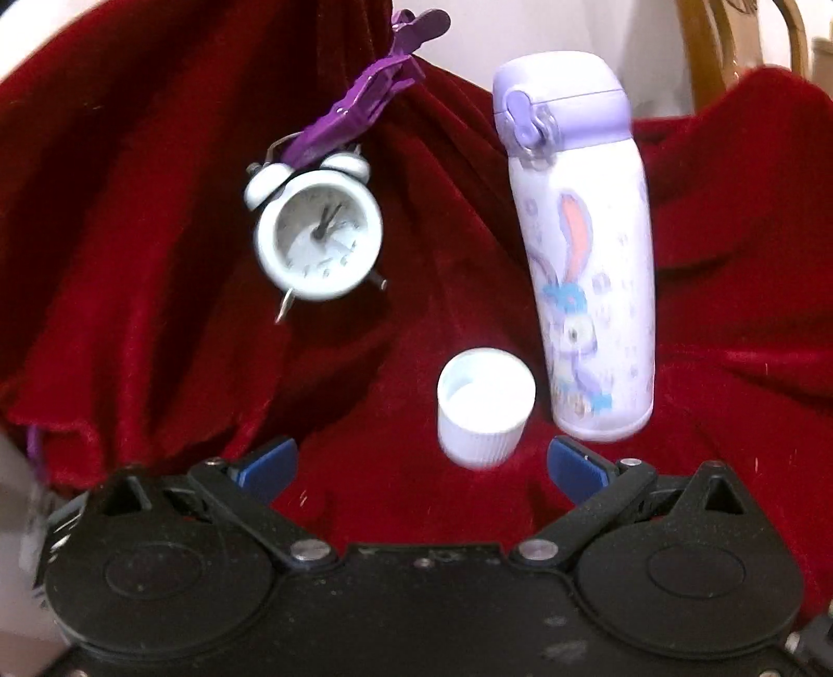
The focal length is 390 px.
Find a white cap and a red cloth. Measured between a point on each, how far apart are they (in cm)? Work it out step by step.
White cap: at (486, 406), depth ≈ 19.0 cm
Red cloth: at (729, 261), depth ≈ 18.8 cm
Gap across the image ≈ 18.2 cm
Depth gap = 19.0 - 18.8 = 0.2 cm
Straight-line distance = √(gap across the image² + depth gap²) = √(18.2² + 0.2²) = 18.2 cm
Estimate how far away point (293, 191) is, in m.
0.121
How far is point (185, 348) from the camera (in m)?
0.130
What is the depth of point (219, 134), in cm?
9.8
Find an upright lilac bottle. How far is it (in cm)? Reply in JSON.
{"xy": [583, 250], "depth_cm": 13.2}
